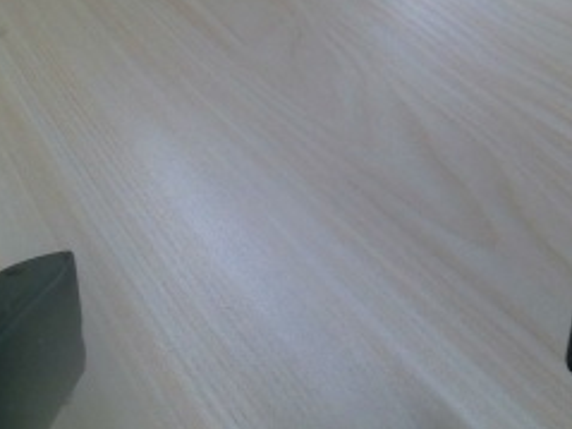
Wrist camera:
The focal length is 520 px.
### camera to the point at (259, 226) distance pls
Approx. 17.2 cm.

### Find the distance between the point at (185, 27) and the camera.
Approx. 22.8 cm.

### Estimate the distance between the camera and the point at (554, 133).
Approx. 19.1 cm.

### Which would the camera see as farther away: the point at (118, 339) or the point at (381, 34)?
The point at (381, 34).

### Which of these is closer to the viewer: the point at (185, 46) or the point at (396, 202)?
The point at (396, 202).

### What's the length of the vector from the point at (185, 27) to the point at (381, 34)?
Approx. 8.4 cm.

